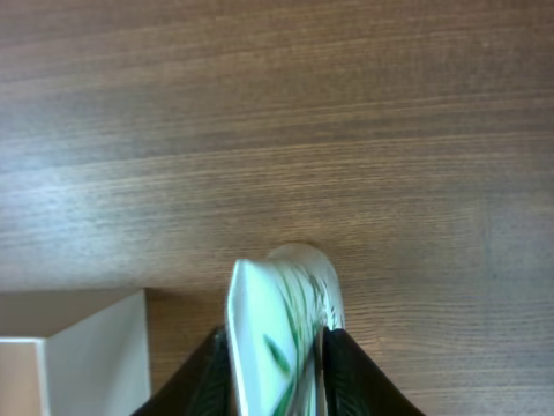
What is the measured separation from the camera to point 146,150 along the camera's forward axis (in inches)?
10.47

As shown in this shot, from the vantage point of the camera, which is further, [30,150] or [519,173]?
[30,150]

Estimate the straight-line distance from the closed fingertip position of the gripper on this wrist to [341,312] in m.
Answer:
0.163

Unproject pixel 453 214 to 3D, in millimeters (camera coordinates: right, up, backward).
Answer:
(120, -4, -252)

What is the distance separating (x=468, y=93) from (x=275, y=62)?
13.4 centimetres

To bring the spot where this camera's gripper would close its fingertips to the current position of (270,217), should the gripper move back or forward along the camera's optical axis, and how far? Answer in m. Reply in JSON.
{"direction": "forward", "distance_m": 0.165}

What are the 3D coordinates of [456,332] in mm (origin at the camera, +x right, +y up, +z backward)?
(123, -85, -252)

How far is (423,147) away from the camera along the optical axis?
25.3cm

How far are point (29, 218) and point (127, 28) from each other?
15.4 cm

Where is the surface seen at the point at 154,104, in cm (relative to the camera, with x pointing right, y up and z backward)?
(-8.7, 7.3, -26.6)

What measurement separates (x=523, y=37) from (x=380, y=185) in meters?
0.141

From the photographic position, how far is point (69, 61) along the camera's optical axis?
0.885ft

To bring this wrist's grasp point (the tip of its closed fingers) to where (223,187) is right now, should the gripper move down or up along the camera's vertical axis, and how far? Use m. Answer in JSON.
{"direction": "up", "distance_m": 0.049}

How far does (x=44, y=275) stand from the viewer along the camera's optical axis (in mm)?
271

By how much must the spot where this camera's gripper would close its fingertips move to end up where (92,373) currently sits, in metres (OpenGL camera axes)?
(-0.099, -0.053, -0.103)

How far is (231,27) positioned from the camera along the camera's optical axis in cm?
26.2

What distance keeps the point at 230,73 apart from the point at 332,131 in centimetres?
8.2

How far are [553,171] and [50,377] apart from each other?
31.5 centimetres

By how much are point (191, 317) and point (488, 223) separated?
21.5 centimetres

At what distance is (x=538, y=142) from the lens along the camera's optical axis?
248mm

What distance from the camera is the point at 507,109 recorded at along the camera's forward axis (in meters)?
0.250

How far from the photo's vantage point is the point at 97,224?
26.8 centimetres

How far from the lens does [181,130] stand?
0.264 meters
